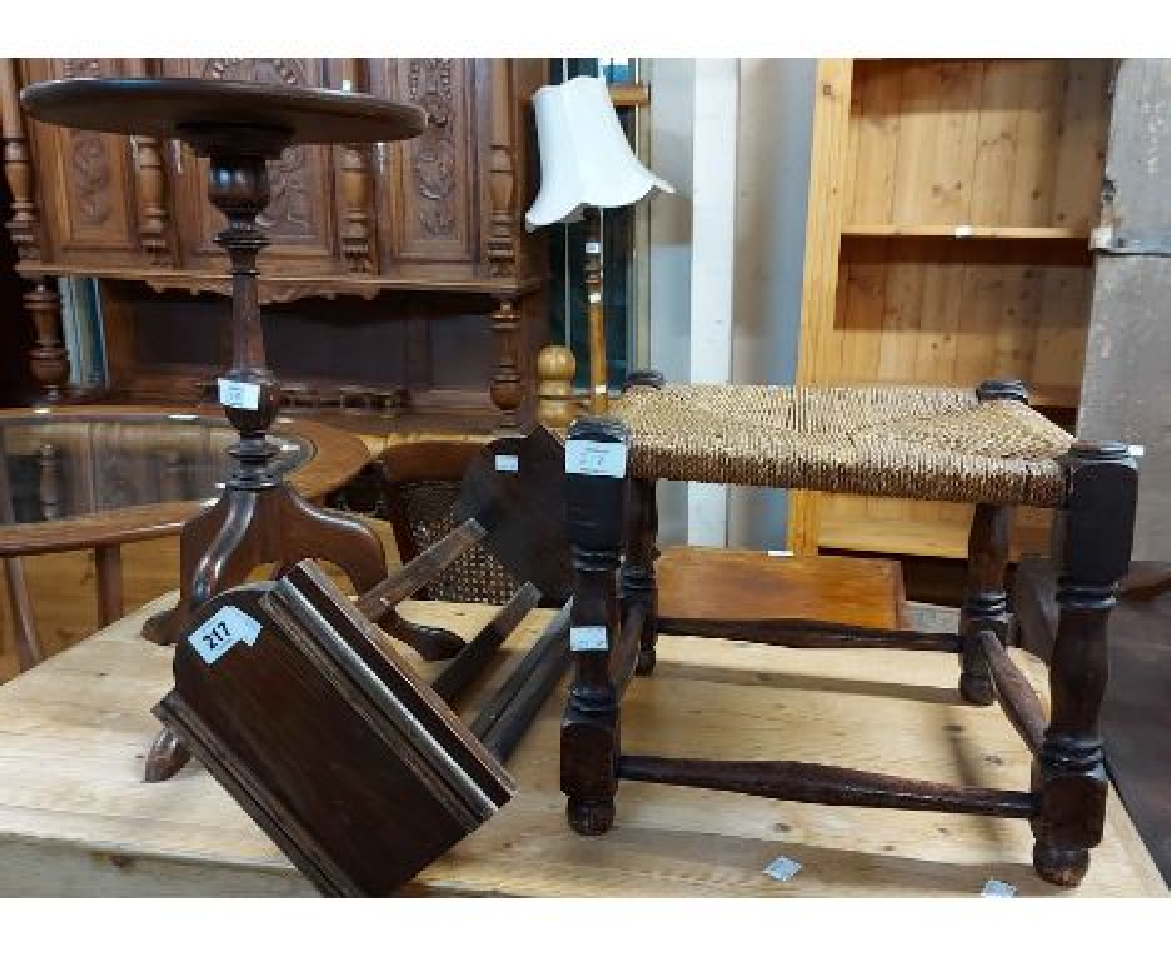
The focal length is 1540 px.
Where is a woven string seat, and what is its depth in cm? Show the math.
Location: (846, 441)
Endpoints: (611, 411), (1062, 451)
Size in pixels = √((1062 - 611)² + (451 - 411)²) = 453 px
Actual size ≈ 37.7 cm
Depth = focal length · actual size / size in pixels = 1540 · 37.7 / 453 = 128.2 cm
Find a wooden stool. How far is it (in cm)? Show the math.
Location: (871, 464)
Endpoints: (571, 539), (1107, 619)
Size in pixels = √((1107 - 571)² + (619 - 539)²) = 542 px
Actual size ≈ 44.3 cm
Depth = focal length · actual size / size in pixels = 1540 · 44.3 / 542 = 125.9 cm
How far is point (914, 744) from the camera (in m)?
1.399
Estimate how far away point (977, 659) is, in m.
1.466
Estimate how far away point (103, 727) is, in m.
1.415
